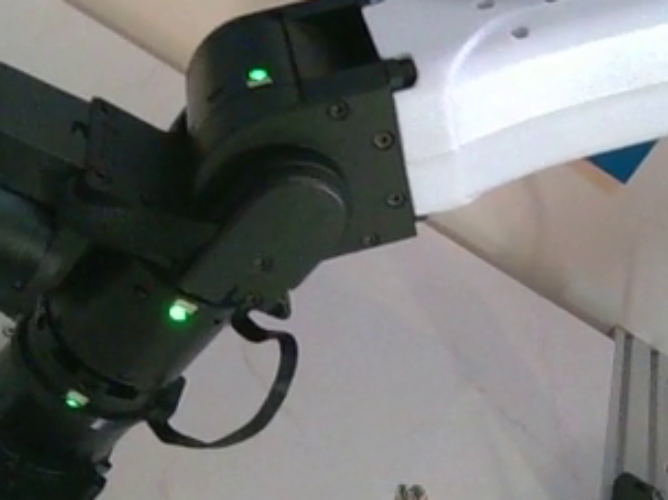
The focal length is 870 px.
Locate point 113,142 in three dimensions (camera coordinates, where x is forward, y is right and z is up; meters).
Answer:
(0.277, -0.068, 0.033)

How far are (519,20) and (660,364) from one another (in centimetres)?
62.1

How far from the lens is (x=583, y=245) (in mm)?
798

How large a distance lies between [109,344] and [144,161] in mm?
61

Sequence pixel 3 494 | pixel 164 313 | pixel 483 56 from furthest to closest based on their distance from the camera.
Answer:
pixel 3 494, pixel 164 313, pixel 483 56

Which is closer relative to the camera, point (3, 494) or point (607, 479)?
point (3, 494)

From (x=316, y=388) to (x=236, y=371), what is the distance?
2.18 inches

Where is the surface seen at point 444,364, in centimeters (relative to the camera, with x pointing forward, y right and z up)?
(65.8, 8.5, -8.8)

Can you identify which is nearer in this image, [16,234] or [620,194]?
[16,234]

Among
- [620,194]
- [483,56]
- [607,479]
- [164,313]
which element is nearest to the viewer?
[483,56]

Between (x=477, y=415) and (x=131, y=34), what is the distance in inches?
19.87

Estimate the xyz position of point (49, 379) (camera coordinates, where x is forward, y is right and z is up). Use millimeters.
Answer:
(305, -97, -45)

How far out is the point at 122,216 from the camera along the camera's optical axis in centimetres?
26.1

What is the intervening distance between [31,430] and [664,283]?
0.629 metres

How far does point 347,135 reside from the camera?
250mm

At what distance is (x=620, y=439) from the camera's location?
0.682 m

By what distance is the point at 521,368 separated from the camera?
2.294 feet

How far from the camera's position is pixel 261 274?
266mm

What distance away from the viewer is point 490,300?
75.7cm

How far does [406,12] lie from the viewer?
0.900 ft

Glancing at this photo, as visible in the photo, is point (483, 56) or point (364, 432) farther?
point (364, 432)

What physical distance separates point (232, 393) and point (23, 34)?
0.401 metres

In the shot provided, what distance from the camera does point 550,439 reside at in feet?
2.114
